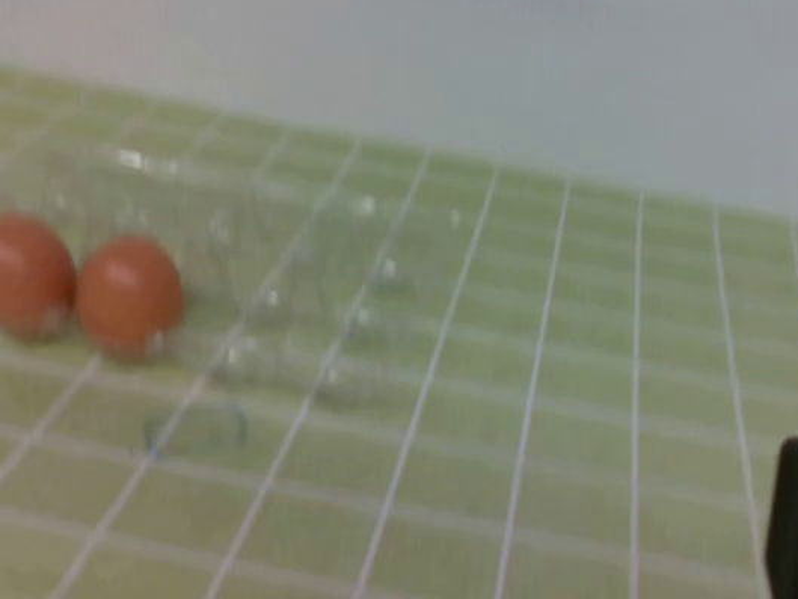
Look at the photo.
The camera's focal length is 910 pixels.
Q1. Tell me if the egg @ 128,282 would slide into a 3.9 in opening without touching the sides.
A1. yes

